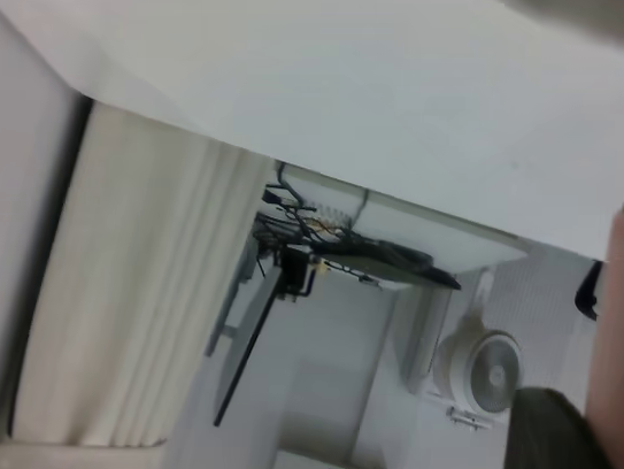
Question: please estimate depth for the spot at (x=603, y=146)
(1) 625 millimeters
(2) 406 millimeters
Answer: 2

Question: Which is further off, the spot at (x=341, y=13) or the spot at (x=521, y=444)?
(1) the spot at (x=341, y=13)
(2) the spot at (x=521, y=444)
Answer: 1

Question: Estimate the camera's range to the spot at (x=399, y=309).
(1) 1700 millimeters
(2) 684 millimeters
(3) 2680 millimeters
(4) 1079 millimeters
Answer: 3

Question: Estimate depth: the spot at (x=133, y=23).
(1) 446 millimeters
(2) 959 millimeters
(3) 305 millimeters
(4) 654 millimeters
Answer: 1

Question: Let me know the depth of the spot at (x=8, y=112).
(1) 950 millimeters
(2) 367 millimeters
(3) 590 millimeters
Answer: 3

Question: What is the direct line distance between the spot at (x=383, y=310) and the spot at (x=8, y=112)?
(1) 17829 millimeters
(2) 2188 millimeters
(3) 8859 millimeters
(4) 4402 millimeters
Answer: 2

